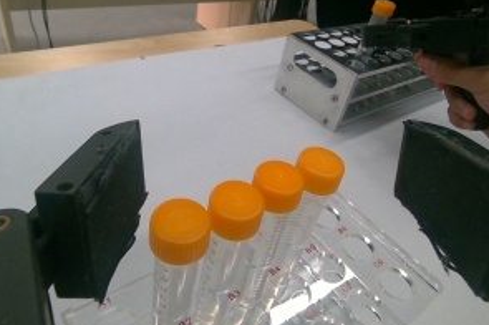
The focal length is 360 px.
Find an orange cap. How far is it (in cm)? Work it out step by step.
Position in the image: (178, 239)
Endpoints: (179, 199), (179, 264)
Span in the image = 264 - 199 = 65 px
Actual span ≈ 2.1 cm
Distance from the camera = focal length · actual span / span in the image = 360 · 2.1 / 65 = 11.6 cm
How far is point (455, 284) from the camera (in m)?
0.262
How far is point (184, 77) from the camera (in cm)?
44.4
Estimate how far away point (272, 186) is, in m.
0.141
